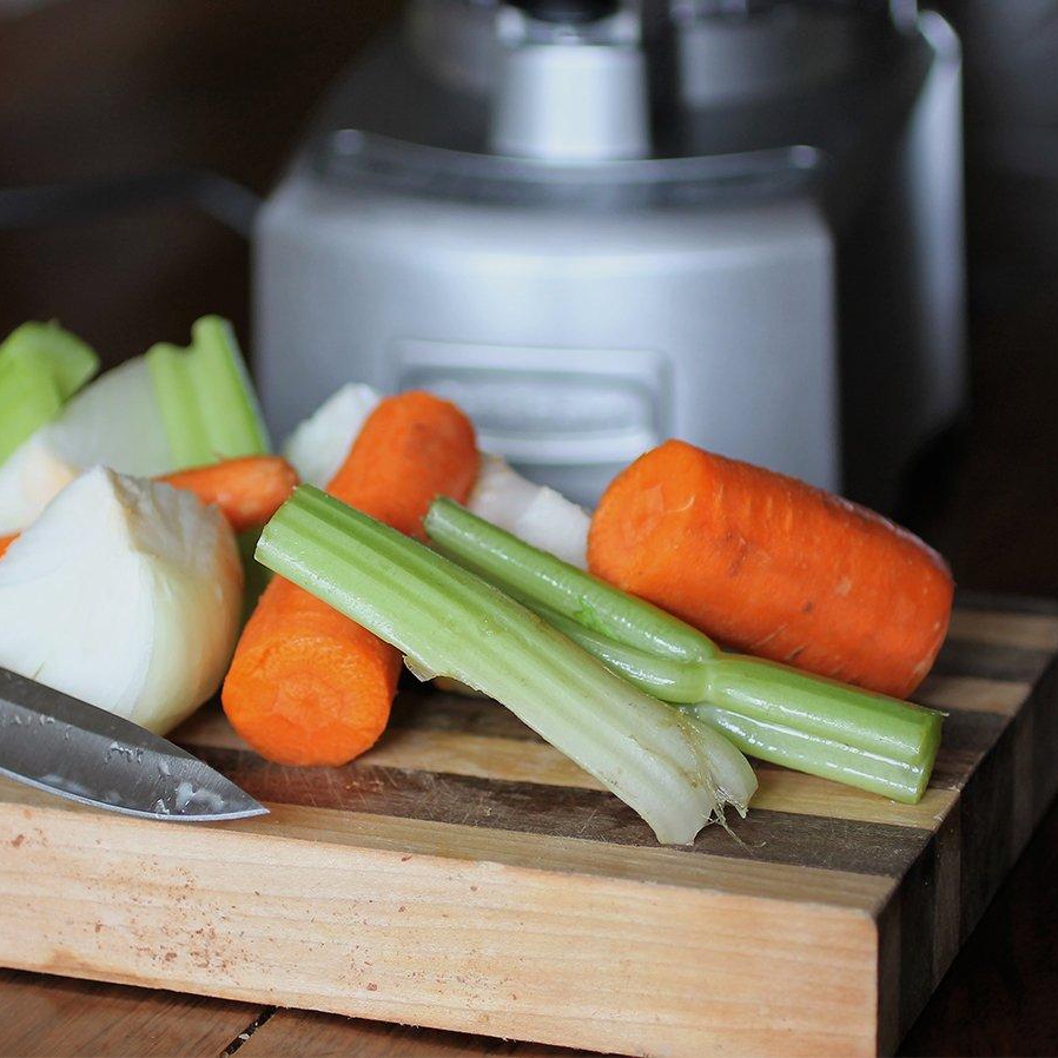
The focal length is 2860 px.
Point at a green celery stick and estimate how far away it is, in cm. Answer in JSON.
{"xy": [718, 674], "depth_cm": 65.9}
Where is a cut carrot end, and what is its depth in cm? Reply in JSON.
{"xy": [774, 568], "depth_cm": 67.3}
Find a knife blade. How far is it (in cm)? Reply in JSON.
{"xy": [55, 741], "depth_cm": 66.2}
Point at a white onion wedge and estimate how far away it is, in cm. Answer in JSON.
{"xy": [112, 600], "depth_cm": 67.1}
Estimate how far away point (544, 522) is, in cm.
71.6
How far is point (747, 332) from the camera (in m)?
0.856
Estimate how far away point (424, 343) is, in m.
0.884
